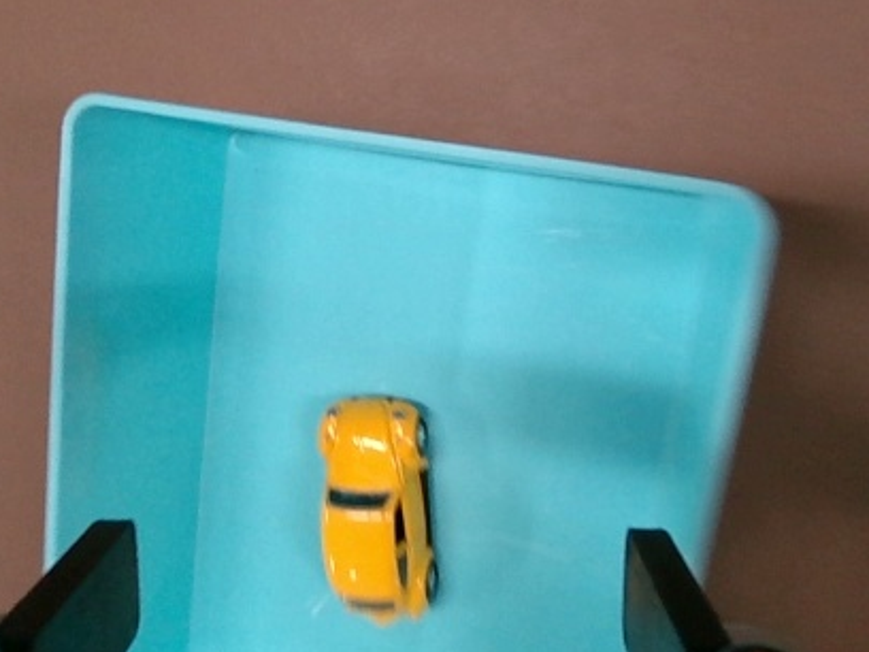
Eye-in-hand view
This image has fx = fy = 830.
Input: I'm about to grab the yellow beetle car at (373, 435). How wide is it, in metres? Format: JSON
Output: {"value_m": 0.046}
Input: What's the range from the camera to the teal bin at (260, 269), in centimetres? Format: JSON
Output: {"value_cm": 39.3}
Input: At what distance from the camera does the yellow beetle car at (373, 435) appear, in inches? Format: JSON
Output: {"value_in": 14.3}
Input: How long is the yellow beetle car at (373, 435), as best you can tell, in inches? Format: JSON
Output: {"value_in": 4.1}
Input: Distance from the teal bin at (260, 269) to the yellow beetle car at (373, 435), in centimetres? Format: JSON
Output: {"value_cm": 9.6}
